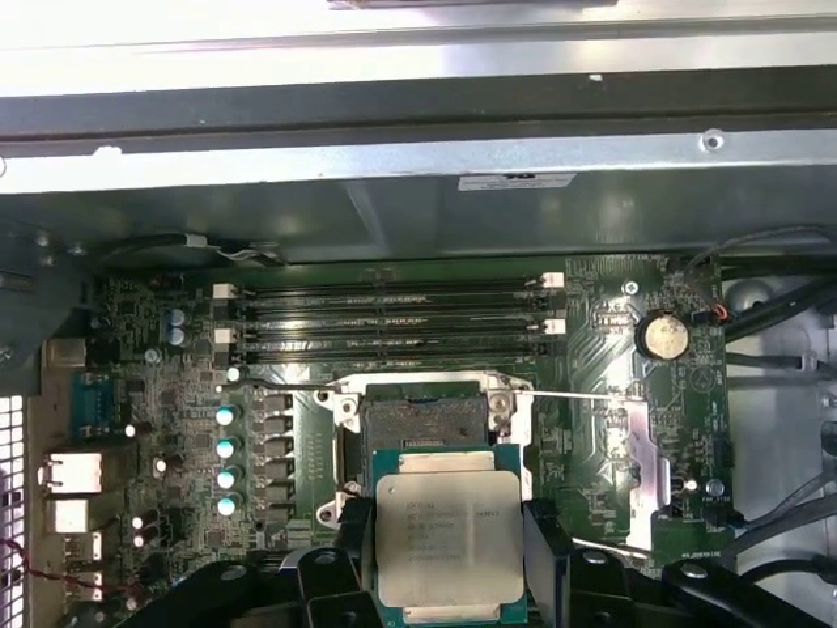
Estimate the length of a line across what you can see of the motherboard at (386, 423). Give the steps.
True size ≈ 30.2 cm
Endpoints: (72, 436), (726, 409)
Size in the image = sqrt((726 - 72)^2 + (436 - 409)^2) = 655 px
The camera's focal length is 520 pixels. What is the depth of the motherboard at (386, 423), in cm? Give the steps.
Depth = focal length * true size / size in the image = 520 * 30.2 / 655 = 24.0 cm
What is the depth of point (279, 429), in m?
0.237
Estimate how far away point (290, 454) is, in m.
0.242
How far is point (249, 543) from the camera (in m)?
0.241
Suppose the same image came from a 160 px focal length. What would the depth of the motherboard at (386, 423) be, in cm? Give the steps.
Depth = focal length * true size / size in the image = 160 * 30.2 / 655 = 7.4 cm
